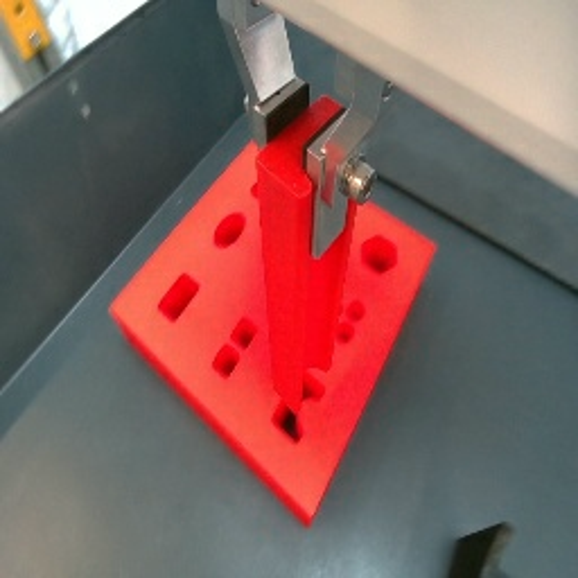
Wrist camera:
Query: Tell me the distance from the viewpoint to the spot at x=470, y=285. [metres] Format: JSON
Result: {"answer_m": 0.389}
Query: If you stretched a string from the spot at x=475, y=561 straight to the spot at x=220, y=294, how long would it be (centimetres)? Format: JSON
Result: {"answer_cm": 25.2}
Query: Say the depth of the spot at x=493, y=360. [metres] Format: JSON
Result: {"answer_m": 0.352}
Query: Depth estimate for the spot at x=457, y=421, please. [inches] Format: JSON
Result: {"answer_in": 12.9}
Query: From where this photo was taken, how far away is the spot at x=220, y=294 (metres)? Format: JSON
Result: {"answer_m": 0.331}
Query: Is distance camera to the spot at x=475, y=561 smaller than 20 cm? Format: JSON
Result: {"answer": false}
